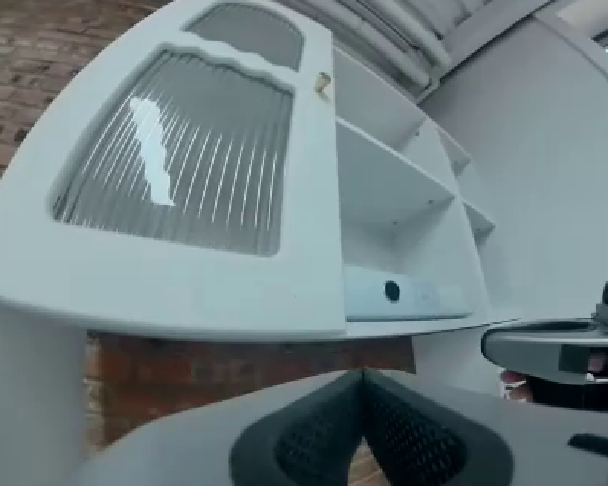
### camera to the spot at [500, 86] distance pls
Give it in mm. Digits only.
819

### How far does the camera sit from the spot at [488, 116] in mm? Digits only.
879

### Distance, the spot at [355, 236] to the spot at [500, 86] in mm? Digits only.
1228

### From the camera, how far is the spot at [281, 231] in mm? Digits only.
204

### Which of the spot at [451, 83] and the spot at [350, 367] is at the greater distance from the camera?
spot at [451, 83]

